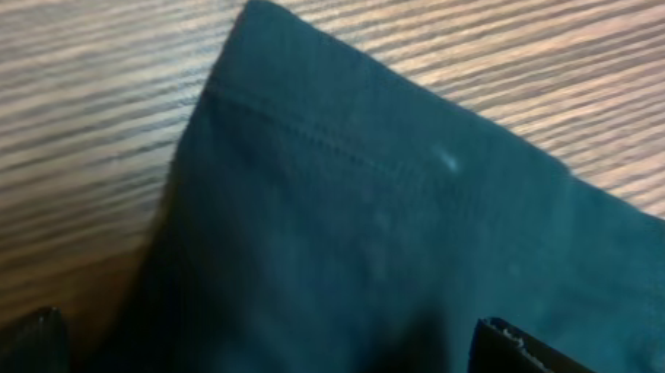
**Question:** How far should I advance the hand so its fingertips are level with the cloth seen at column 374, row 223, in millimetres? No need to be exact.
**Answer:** 29 mm

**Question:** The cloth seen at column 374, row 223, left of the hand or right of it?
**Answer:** right

